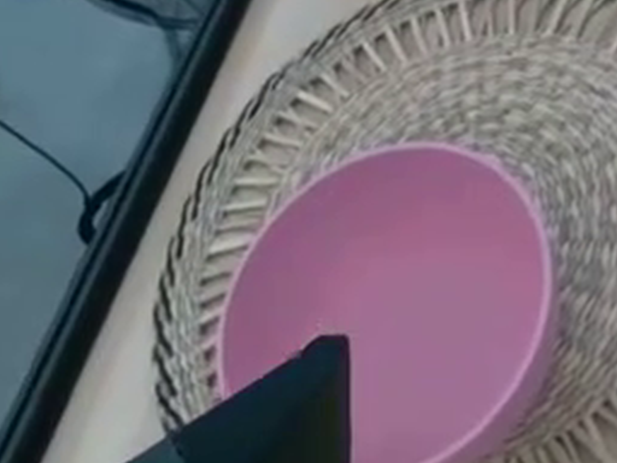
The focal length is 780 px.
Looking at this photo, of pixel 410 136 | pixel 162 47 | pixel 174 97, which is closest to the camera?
pixel 410 136

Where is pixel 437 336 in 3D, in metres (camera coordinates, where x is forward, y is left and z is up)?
(0.366, -0.062, -0.050)

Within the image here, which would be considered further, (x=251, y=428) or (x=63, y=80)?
(x=63, y=80)

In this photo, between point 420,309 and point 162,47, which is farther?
point 162,47

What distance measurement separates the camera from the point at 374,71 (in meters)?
0.492

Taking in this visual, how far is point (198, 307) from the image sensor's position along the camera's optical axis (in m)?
0.472

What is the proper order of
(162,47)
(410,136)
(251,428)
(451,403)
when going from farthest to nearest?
(162,47), (410,136), (451,403), (251,428)

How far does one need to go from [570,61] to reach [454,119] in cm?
7.2

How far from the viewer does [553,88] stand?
40.9 centimetres

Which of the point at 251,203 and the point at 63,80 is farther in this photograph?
the point at 63,80

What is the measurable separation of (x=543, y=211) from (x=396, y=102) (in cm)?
12.9

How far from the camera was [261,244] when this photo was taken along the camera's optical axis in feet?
1.203

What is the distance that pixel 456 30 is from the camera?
1.552 feet

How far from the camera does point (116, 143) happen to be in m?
2.130

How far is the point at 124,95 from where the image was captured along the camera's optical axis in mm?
2232

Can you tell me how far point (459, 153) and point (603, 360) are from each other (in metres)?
0.110

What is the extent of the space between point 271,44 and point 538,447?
1.158 ft

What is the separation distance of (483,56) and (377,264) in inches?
6.00

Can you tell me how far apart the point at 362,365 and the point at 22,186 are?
203.7 cm

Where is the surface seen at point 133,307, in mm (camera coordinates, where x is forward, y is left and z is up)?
(505, 102, -46)

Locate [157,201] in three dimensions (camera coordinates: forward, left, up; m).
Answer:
(0.543, 0.095, 0.020)

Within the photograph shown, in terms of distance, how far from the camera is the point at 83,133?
2234mm

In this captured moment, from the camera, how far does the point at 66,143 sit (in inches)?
88.48
